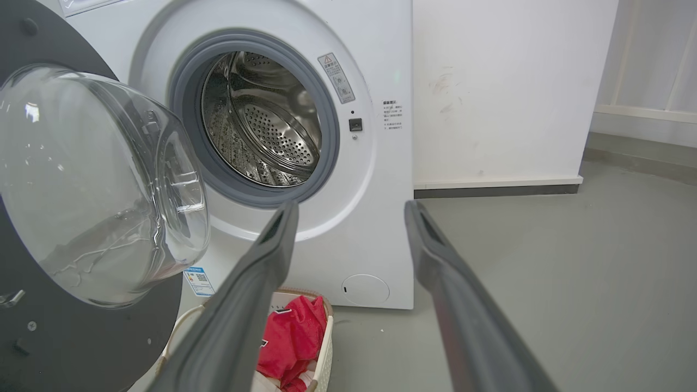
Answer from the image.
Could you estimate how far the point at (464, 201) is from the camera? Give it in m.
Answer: 1.108 m
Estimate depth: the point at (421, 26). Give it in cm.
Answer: 86.4 cm
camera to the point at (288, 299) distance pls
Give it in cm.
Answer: 59.8 cm
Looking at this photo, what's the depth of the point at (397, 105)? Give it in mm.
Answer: 428 mm
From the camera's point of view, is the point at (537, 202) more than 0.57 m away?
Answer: yes
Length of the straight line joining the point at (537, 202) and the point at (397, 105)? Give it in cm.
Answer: 90.0 cm
